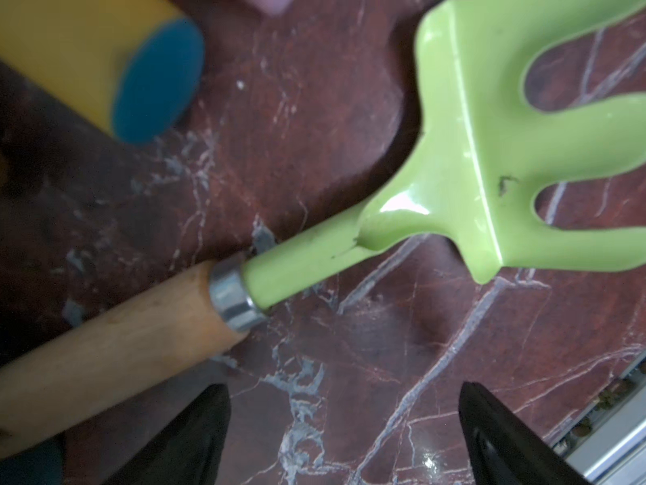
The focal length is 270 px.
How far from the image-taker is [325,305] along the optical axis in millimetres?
94

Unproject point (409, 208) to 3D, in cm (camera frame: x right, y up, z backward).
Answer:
(2.4, 0.9, -7.3)

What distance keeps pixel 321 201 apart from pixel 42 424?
0.099 metres

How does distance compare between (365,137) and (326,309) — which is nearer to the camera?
(365,137)

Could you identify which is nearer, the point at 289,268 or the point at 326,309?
the point at 289,268

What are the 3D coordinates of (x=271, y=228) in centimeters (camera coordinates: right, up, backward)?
(-1.5, 0.4, -8.3)

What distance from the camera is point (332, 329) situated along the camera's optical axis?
0.099 meters

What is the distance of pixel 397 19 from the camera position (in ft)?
0.207

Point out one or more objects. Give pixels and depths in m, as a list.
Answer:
- wooden handle (103,348): 0.076 m

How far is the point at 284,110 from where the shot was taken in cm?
7.0

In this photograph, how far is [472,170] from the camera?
0.072 meters

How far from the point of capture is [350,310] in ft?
0.314

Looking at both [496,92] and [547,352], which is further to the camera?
[547,352]

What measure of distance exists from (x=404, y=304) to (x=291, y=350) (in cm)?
4.4

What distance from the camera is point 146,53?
1.83 inches

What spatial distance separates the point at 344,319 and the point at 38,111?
9.7cm

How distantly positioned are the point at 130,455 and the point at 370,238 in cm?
13.4

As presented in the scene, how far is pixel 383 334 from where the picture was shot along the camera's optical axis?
0.101m
